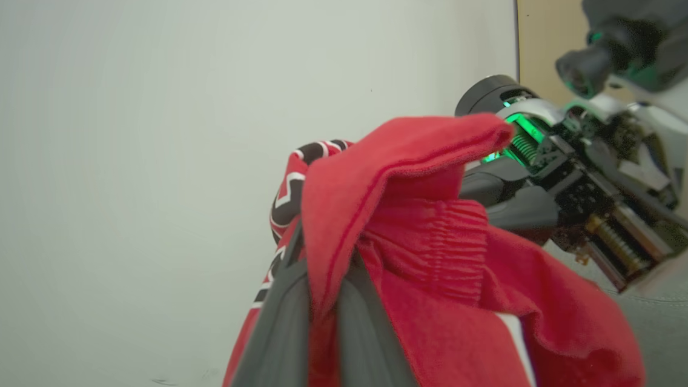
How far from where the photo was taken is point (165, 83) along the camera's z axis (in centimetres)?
60.1

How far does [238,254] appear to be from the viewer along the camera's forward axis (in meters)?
0.752

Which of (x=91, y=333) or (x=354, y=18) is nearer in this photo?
(x=91, y=333)

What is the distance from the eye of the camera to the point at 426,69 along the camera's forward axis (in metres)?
1.224

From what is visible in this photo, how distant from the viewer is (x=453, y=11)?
132.5cm

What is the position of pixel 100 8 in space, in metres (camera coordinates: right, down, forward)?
(-0.455, -0.347, 0.508)

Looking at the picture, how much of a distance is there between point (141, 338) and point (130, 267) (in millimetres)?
169

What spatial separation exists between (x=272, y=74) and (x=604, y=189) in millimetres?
774

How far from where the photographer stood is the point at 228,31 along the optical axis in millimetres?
676

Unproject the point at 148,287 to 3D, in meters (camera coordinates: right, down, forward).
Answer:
(-0.435, 0.210, 0.614)

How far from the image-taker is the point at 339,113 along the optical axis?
93.5cm

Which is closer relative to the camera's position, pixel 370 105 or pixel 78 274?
pixel 78 274

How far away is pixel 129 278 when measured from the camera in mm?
589

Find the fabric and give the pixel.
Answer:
[424,255]

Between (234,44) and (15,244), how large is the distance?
23.62 inches

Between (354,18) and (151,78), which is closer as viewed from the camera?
(151,78)

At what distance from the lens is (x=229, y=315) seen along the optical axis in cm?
74.8

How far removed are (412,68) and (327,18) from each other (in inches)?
16.75
